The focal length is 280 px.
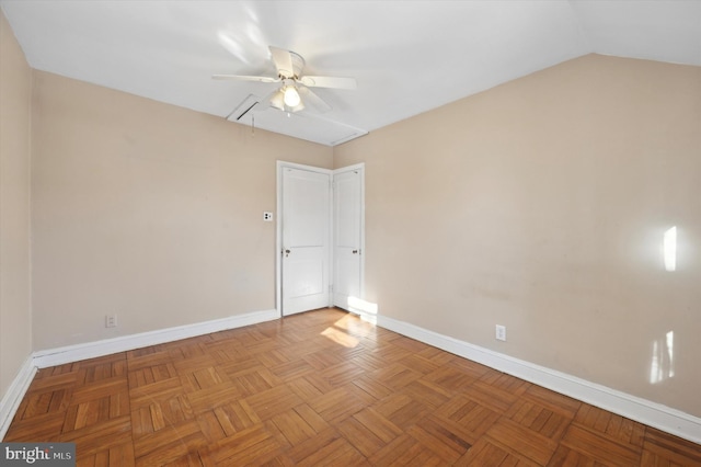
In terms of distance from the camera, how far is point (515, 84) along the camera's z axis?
235 centimetres

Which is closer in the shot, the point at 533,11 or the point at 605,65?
the point at 533,11

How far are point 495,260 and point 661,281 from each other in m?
0.98

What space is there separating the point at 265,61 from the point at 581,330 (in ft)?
10.1

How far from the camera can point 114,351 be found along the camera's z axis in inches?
104

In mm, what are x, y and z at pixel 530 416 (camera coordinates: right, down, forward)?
(1187, 1201, 1851)

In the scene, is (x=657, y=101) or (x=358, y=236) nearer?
(x=657, y=101)

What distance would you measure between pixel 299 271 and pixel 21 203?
8.73 ft

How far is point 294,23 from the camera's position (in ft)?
5.69

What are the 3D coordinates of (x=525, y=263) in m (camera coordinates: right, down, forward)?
(1.43, 0.25, 2.30)

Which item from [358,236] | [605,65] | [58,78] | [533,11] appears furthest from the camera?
[358,236]

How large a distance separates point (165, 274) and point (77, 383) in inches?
42.0

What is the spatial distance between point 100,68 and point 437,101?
294 centimetres

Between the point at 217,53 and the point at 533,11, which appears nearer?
the point at 533,11

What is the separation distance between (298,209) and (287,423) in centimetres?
268

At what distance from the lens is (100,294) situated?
2.59 metres

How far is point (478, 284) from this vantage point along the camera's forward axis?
8.52 feet

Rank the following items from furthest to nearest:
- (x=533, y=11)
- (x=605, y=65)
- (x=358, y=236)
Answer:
1. (x=358, y=236)
2. (x=605, y=65)
3. (x=533, y=11)

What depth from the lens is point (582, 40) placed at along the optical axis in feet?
6.05

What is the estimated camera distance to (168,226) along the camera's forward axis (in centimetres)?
293

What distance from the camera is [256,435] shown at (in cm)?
167

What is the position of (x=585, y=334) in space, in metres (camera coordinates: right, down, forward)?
(1.69, 0.73, 2.02)

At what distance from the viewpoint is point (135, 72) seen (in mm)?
2342
